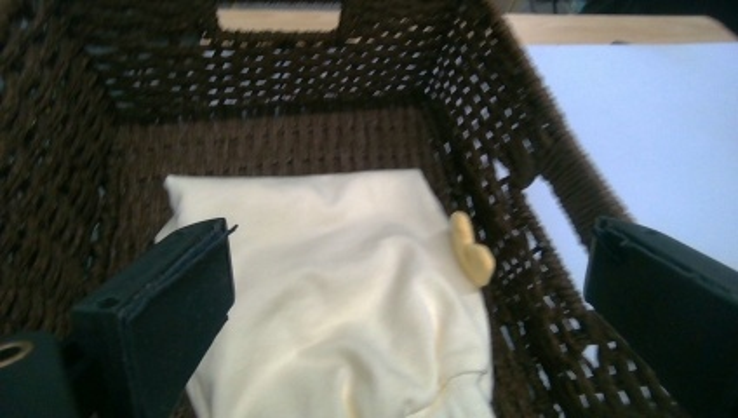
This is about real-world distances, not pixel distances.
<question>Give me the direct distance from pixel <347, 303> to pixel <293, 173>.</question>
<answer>Approximately 10.7 centimeters</answer>
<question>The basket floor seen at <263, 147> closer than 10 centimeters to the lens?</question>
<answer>No</answer>
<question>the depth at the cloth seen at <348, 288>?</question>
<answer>Approximately 23.7 centimeters</answer>
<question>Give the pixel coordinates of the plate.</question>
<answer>Not in this picture</answer>
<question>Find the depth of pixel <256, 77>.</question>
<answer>Approximately 28.5 centimeters</answer>
